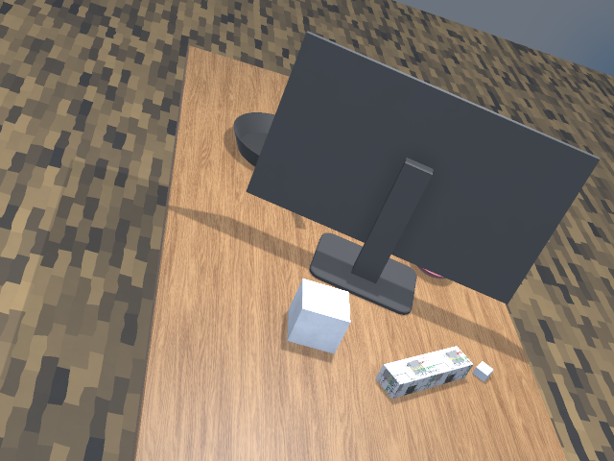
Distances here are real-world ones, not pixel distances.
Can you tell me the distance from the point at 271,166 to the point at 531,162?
48.9 centimetres

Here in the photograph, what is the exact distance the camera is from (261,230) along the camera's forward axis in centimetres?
172.2

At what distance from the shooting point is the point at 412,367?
1.475m

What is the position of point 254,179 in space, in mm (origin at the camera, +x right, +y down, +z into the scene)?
(-103, -102, 1662)

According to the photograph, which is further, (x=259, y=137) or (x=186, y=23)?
(x=186, y=23)

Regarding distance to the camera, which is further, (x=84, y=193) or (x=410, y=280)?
(x=84, y=193)

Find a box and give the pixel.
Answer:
(423, 372)

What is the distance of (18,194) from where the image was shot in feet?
9.010

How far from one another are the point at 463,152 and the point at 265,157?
0.380 meters

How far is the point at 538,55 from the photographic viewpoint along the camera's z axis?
6261 millimetres

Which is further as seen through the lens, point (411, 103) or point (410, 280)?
point (410, 280)

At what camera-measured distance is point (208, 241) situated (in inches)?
64.01

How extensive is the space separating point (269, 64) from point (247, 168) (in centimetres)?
253.1

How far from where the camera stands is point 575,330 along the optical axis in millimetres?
3292

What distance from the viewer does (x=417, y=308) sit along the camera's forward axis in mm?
1694

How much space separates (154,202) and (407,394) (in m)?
1.720

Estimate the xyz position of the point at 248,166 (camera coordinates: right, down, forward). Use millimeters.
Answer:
(-132, -145, 1912)

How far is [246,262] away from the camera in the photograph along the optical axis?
1614 millimetres
